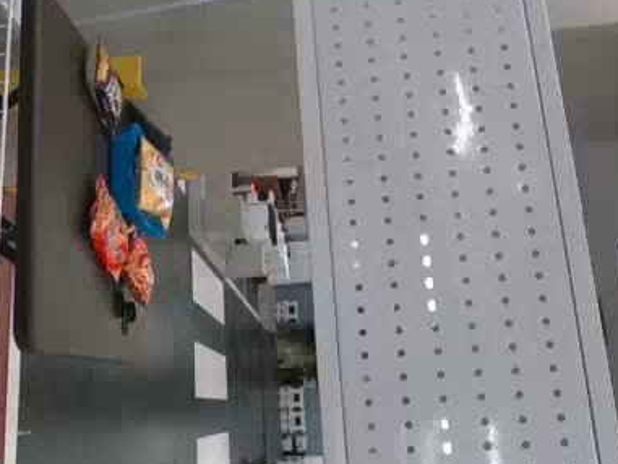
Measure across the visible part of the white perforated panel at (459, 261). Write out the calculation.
Actual span ≈ 18.8 cm
Endpoints: (313, 282), (586, 243)
Apparent span = sqrt((586 - 313)^2 + (282 - 243)^2) = 276 px
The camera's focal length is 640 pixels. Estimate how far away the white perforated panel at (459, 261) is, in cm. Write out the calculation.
Distance from the camera = focal length * actual span / apparent span = 640 * 18.8 / 276 = 43.6 cm
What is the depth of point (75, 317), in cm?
137.9
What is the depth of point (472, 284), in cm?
43.7
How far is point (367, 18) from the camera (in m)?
0.495
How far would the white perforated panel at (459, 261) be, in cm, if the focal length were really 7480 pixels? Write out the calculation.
Distance from the camera = focal length * actual span / apparent span = 7480 * 18.8 / 276 = 509.5 cm
